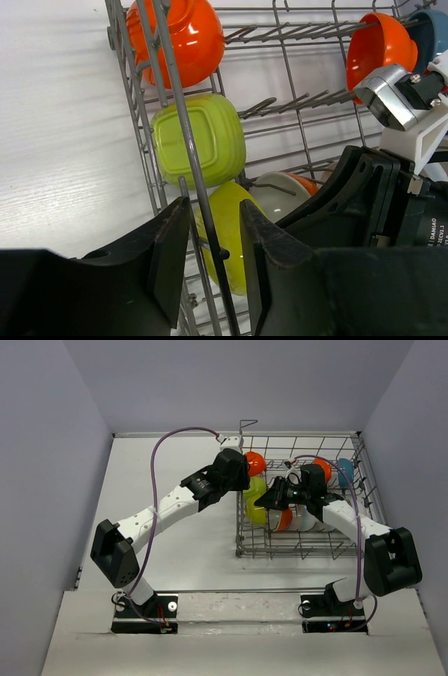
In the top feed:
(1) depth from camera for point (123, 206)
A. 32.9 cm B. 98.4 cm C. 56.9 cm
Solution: A
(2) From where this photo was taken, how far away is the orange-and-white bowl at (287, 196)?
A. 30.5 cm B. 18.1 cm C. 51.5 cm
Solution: A
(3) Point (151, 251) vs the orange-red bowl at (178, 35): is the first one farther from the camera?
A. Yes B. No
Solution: B
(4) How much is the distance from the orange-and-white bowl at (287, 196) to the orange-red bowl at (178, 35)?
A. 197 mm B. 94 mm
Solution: A
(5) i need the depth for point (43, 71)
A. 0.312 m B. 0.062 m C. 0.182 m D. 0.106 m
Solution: A
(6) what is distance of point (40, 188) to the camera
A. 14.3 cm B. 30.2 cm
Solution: B
